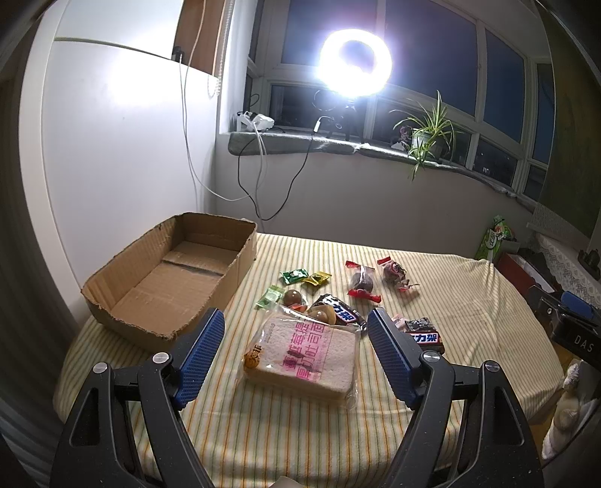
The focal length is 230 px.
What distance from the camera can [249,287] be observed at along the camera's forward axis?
1.119 ft

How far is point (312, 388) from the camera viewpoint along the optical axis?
0.611 ft

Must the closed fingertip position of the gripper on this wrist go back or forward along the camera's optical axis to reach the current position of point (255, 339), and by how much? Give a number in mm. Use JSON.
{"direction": "forward", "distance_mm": 83}

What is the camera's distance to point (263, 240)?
46.2 cm

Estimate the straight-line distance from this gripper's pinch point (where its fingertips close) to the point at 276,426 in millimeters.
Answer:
135

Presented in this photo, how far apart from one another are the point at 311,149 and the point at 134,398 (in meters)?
0.750

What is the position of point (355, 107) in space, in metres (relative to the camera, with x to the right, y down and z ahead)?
(0.224, -0.544, 0.742)

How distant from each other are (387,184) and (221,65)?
0.698 meters

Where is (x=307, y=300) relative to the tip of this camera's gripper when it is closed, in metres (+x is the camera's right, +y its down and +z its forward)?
(0.017, 0.040, 0.199)

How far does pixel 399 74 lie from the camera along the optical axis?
1099mm

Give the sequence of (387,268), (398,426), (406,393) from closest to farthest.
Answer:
(406,393) → (398,426) → (387,268)

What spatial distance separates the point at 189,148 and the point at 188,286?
15.87 inches

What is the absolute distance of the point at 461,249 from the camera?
2.823 feet

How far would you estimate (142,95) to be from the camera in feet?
0.897

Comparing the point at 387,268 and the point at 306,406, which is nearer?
the point at 306,406

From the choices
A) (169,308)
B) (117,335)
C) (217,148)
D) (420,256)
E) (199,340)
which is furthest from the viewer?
(217,148)

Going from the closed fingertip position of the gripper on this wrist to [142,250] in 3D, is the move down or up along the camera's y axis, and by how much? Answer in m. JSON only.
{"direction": "up", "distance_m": 0.032}

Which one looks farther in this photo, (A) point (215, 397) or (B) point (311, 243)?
(B) point (311, 243)

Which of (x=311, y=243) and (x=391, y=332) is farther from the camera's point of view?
(x=311, y=243)

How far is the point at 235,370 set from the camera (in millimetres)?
217

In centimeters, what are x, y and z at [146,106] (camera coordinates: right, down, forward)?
(-27.9, -26.6, 29.9)

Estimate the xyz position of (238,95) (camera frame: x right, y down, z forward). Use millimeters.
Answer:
(-237, -633, 772)

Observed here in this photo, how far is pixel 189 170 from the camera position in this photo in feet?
1.810

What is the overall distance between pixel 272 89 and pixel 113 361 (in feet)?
5.161

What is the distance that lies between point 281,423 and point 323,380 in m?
0.060

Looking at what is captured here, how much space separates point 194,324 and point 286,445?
0.143 meters

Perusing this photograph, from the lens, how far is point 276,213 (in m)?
0.810
